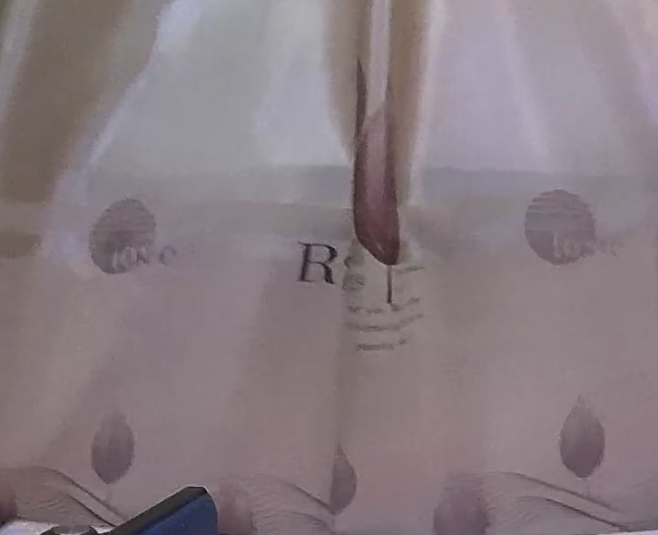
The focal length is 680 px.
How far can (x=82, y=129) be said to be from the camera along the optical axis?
66.4 cm

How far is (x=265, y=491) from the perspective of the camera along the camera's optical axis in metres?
0.678

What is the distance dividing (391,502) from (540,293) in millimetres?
268

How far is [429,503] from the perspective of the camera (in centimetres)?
67.3

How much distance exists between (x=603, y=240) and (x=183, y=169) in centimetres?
44.3

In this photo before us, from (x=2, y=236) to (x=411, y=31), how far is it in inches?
18.18

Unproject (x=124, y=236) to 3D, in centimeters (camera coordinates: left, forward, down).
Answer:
(21.6, 67.9, -3.5)

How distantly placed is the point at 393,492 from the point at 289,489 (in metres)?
0.110

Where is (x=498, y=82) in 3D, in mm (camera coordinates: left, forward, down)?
(-169, 651, -193)

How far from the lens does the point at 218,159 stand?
0.681 meters

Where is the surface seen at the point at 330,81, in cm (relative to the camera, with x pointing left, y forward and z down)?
(0.2, 66.8, -19.1)

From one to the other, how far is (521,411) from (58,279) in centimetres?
51.0

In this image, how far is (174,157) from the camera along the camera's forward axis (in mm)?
680

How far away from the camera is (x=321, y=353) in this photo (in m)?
0.666

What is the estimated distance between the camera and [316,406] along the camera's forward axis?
2.187 ft

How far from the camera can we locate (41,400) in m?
0.672

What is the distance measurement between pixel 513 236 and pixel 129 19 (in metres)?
0.476

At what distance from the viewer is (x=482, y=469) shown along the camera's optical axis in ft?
2.207
